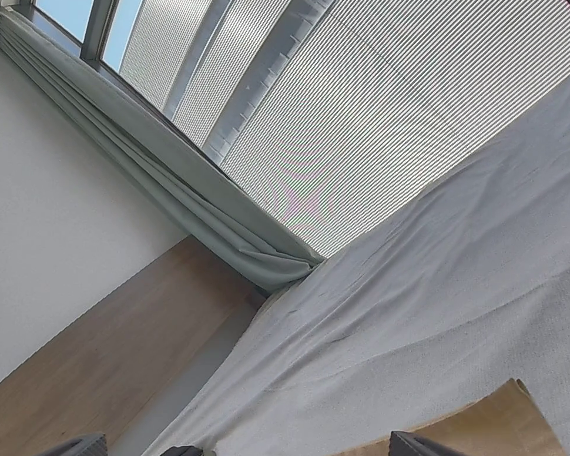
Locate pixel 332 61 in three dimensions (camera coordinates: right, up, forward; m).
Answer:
(0.168, 0.560, 0.992)

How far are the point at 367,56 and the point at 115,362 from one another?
1310mm

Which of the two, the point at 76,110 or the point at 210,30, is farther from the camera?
the point at 76,110

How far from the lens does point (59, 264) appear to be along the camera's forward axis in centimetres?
96.0

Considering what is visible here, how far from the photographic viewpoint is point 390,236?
78.1 centimetres

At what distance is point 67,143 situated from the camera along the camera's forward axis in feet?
4.272

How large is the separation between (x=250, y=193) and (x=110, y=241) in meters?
0.625

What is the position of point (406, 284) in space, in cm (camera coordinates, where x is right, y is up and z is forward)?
(20.5, -8.8, 49.1)

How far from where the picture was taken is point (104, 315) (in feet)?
3.069

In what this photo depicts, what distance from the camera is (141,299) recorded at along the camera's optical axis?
1.057 meters

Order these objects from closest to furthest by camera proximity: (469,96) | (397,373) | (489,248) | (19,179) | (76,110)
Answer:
1. (397,373)
2. (489,248)
3. (469,96)
4. (19,179)
5. (76,110)

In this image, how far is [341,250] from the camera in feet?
3.699

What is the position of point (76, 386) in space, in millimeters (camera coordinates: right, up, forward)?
(-655, -480, 733)

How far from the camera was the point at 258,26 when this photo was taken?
1.045m

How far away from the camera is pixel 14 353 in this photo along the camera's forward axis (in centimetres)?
69.1

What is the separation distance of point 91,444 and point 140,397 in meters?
0.997

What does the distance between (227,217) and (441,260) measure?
3.049 ft

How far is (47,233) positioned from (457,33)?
1583 mm

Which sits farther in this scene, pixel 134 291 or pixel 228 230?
pixel 228 230

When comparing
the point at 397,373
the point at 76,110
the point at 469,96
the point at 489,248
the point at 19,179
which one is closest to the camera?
the point at 397,373

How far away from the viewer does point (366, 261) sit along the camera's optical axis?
0.772 metres

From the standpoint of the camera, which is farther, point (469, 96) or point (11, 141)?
point (11, 141)

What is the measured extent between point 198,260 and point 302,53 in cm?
92.1
